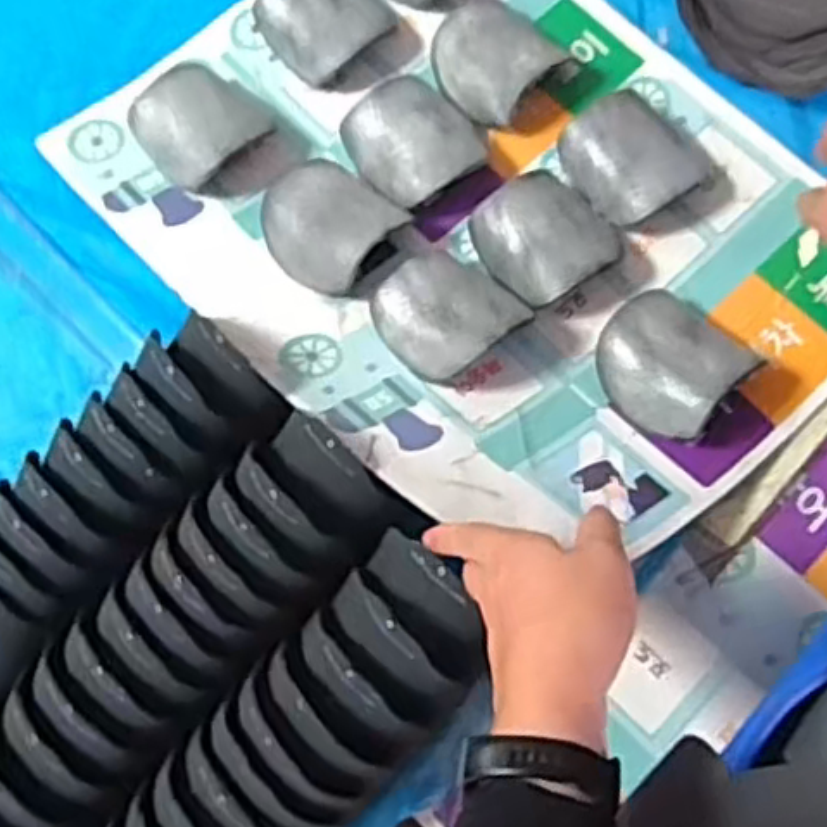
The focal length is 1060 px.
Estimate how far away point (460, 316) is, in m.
0.668
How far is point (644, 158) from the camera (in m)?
0.728
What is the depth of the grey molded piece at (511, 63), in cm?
76.9
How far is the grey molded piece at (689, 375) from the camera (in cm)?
67.8
